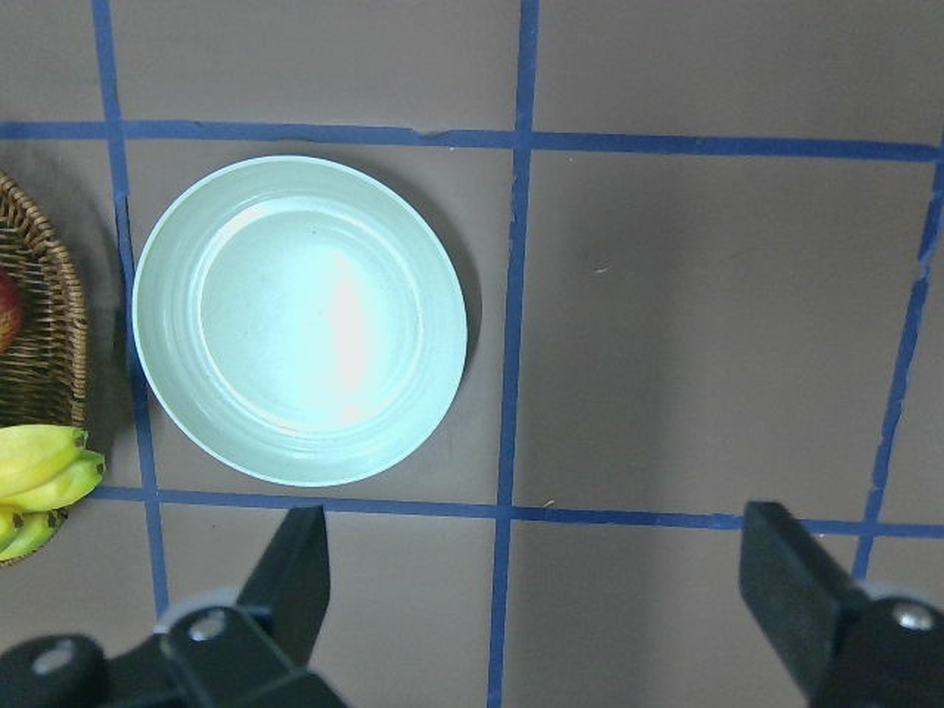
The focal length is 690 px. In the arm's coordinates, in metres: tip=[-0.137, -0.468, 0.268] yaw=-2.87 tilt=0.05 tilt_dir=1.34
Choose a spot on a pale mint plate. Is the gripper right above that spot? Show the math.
Pale mint plate: pixel (300, 316)
Where the gripper would land: (523, 307)
Offset right in the picture: about -0.135 m
Offset up in the picture: about -0.003 m
Picture right, in the arm's axes = (cos(yaw), sin(yaw)) = (cos(-2.87), sin(-2.87)) = (-0.963, -0.268)
Picture up, in the arm's axes = (-sin(yaw), cos(yaw)) = (0.268, -0.963)
Move = offset right * picture right + offset up * picture up = -0.135 * (-0.963, -0.268) + (-0.003) * (0.268, -0.963) = (0.129, 0.039) m
Target = tip + move = (-0.137, -0.468) + (0.129, 0.039) = (-0.008, -0.429) m
Length of the move = sqrt(0.129^2 + 0.039^2) = 0.135 m
Lined up (within 0.02 m)? 0.135 >= 0.02, so no
